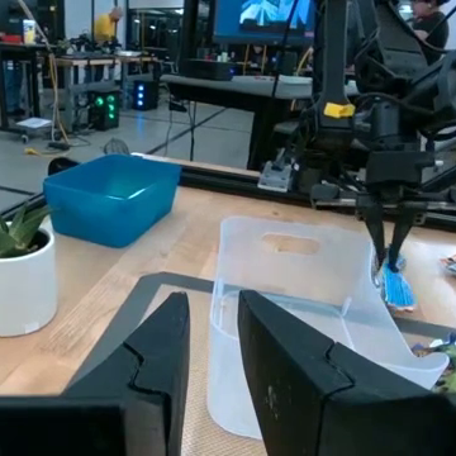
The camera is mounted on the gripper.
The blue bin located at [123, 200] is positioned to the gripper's left.
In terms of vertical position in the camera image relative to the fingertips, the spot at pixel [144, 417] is further down.
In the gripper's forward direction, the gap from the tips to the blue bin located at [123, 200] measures 37.9 centimeters.
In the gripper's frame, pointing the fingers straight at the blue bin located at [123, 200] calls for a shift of 7.1 centimeters to the left and 7.7 centimeters down.
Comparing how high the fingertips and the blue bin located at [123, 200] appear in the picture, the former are lower.
